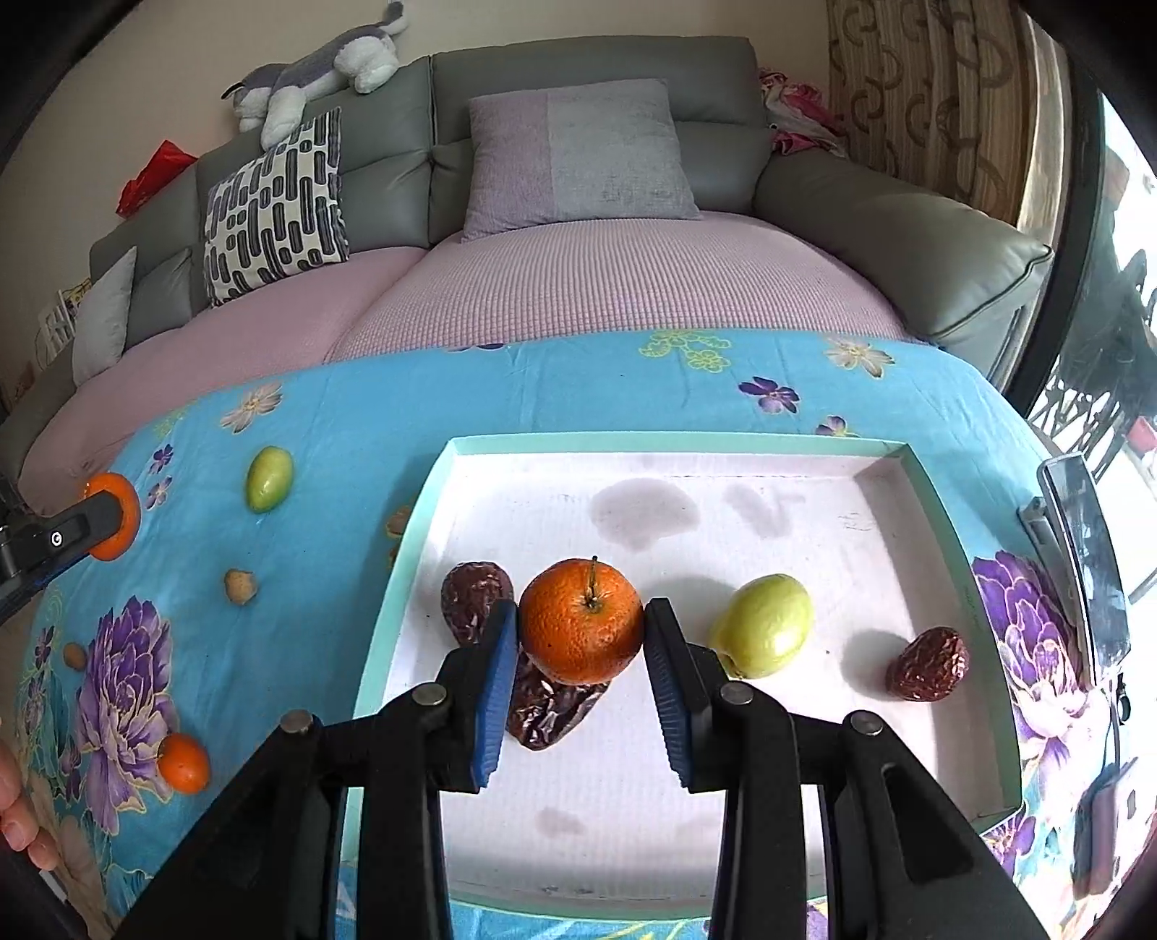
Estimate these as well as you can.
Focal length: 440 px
If the green fruit at (765, 625) were turned to face the orange at (580, 614), would it be facing to the left or right in the photo?
Answer:
left
Which direction, left or right in the image, do you nudge the green fruit at (765, 625) to move it nearer the orange at (580, 614)?
Answer:
left
